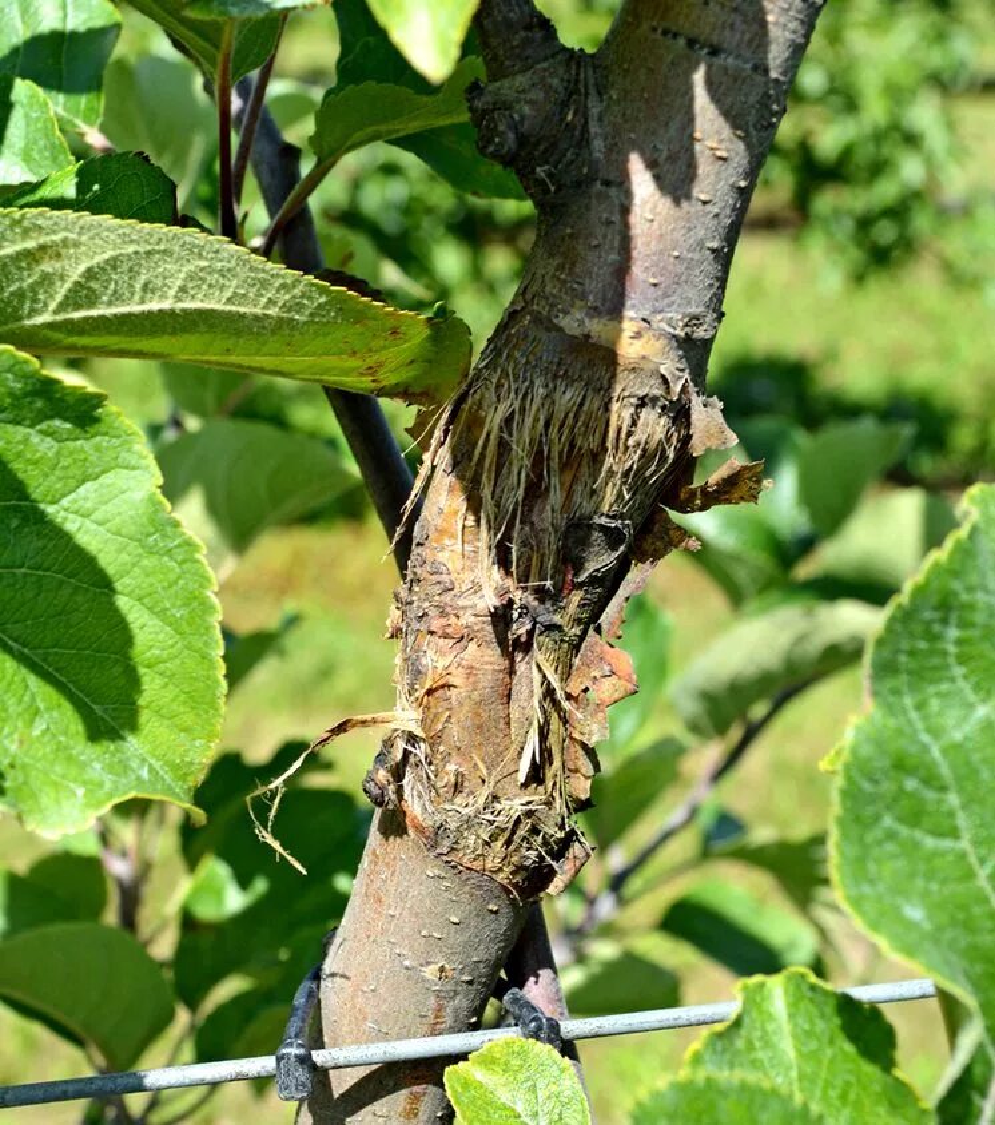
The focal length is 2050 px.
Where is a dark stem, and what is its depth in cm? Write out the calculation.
Location: (683, 813)
Edges: (573, 935), (814, 679)
Size in pixels = √((814 − 573)² + (935 − 679)²) = 352 px
Real size ≈ 11.7 cm
Depth = focal length × real size ÷ size in pixels = 2050 × 11.7 ÷ 352 = 68.1 cm
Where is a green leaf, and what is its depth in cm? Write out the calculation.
Location: (812, 1050)
Edges: (711, 1032), (930, 1114)
Size in pixels = √((930 − 711)² + (1114 − 1032)²) = 234 px
Real size ≈ 3.9 cm
Depth = focal length × real size ÷ size in pixels = 2050 × 3.9 ÷ 234 = 34.2 cm
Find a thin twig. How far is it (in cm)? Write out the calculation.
Location: (345, 404)
Edges: (241, 83), (405, 568)
Size in pixels = √((405 − 241)² + (568 − 83)²) = 512 px
Real size ≈ 10.7 cm
Depth = focal length × real size ÷ size in pixels = 2050 × 10.7 ÷ 512 = 42.8 cm
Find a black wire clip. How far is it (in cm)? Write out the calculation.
Location: (297, 1044)
Edges: (289, 1100), (315, 965)
Size in pixels = √((315 − 289)² + (1100 − 965)²) = 137 px
Real size ≈ 2.5 cm
Depth = focal length × real size ÷ size in pixels = 2050 × 2.5 ÷ 137 = 37.4 cm
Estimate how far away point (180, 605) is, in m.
0.360
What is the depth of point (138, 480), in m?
0.357
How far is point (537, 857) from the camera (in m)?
0.375
